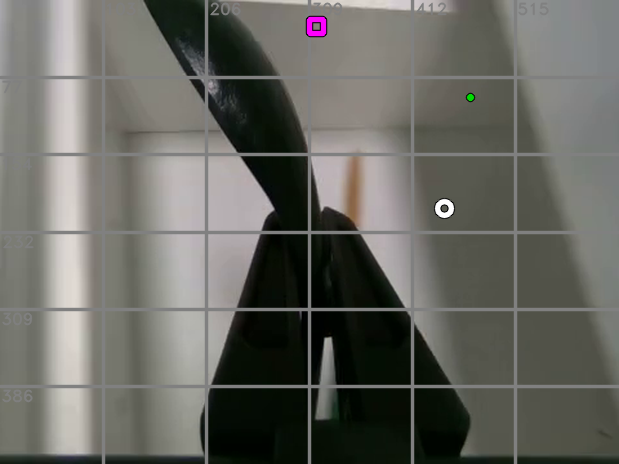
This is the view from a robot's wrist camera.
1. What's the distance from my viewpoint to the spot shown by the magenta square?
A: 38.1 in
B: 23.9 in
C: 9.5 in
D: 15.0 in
C
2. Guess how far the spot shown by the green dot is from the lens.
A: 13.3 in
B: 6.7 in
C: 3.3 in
A
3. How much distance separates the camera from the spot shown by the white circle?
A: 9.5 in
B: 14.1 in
B
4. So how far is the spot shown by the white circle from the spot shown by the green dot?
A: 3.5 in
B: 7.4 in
A
